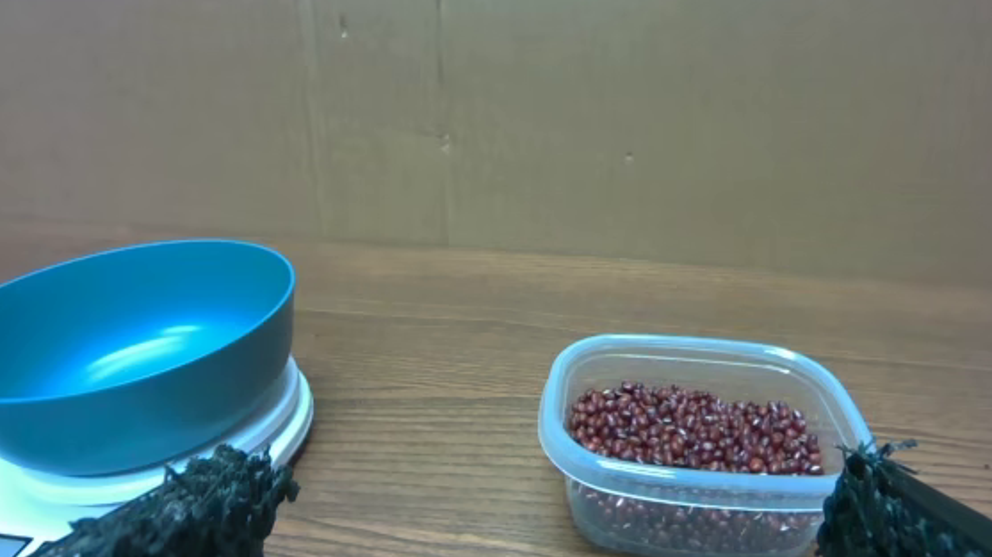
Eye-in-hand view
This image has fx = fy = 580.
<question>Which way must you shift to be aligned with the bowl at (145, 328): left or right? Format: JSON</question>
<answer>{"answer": "left"}</answer>
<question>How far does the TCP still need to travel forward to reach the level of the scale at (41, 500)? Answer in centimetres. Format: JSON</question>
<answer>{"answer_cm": 13.2}</answer>
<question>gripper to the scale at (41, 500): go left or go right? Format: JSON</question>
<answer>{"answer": "left"}</answer>
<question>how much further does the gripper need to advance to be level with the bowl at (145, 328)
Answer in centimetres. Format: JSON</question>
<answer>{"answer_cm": 25.2}</answer>
